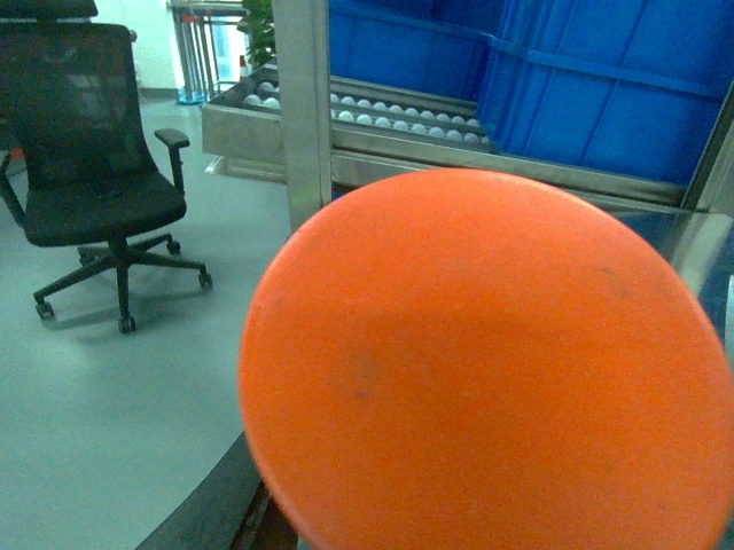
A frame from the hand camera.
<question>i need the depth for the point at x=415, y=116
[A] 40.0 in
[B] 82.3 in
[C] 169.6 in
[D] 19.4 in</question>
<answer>A</answer>
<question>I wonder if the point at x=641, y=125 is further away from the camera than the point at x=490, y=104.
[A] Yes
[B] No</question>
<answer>B</answer>
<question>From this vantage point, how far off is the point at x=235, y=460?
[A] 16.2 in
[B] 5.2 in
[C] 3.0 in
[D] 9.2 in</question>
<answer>C</answer>
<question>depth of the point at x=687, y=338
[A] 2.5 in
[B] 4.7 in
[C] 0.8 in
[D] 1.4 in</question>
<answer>A</answer>
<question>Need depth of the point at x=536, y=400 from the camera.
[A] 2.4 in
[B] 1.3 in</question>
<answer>A</answer>
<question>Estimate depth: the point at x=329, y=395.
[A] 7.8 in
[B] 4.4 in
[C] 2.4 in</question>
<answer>C</answer>
